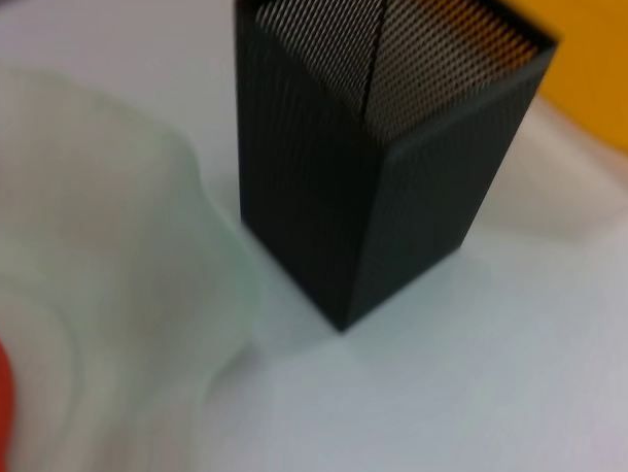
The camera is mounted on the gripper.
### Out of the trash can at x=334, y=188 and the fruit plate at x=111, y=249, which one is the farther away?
The fruit plate.

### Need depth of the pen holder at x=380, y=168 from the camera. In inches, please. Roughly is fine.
7 in.

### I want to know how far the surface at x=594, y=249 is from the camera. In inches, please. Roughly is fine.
12 in.

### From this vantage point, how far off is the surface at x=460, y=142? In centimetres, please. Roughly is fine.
20 cm.

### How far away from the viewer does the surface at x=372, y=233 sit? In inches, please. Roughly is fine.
8 in.

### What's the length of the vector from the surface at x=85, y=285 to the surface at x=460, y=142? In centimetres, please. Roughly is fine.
16 cm.

